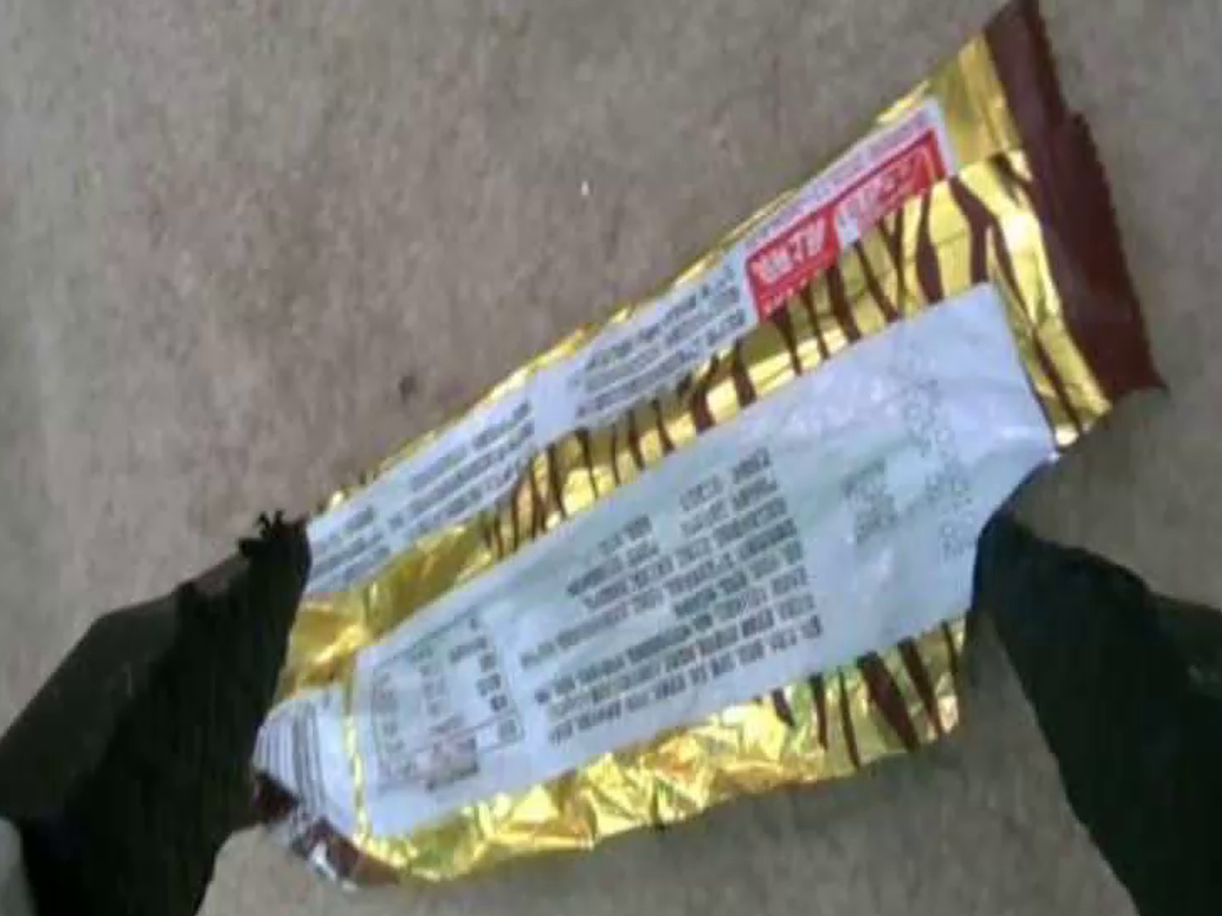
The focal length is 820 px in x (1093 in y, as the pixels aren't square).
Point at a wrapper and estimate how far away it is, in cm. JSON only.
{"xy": [701, 604], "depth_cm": 15.0}
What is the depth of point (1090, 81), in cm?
13.1
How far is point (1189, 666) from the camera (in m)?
0.084
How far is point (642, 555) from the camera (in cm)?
15.5
